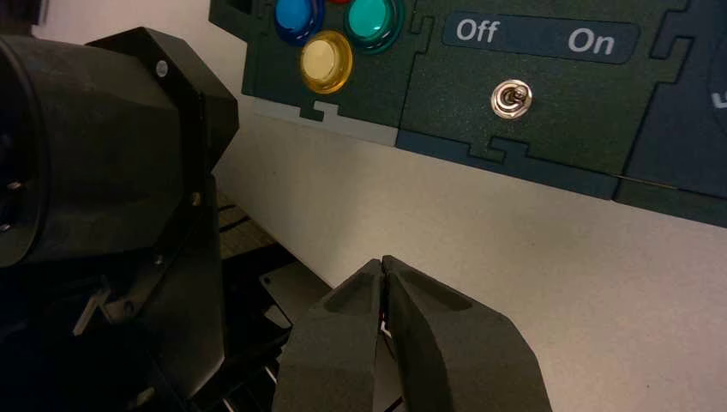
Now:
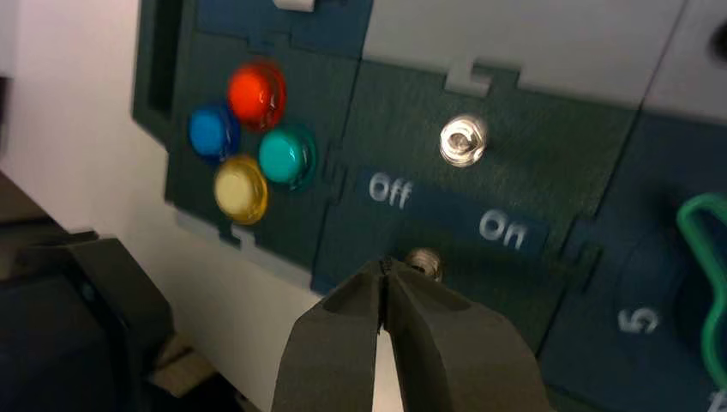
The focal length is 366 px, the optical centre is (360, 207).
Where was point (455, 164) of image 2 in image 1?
out of view
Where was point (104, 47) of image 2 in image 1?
out of view
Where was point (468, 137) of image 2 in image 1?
out of view
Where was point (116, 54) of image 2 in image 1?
out of view
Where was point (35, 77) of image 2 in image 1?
out of view
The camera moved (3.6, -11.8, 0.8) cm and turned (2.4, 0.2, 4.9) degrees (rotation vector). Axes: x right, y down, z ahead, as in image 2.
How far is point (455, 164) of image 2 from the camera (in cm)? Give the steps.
Same point in image 1: out of view, so can't triangulate
Depth ≈ 13.5 cm
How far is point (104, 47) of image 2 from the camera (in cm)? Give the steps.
Same point in image 1: out of view, so can't triangulate
Depth ≈ 36.7 cm
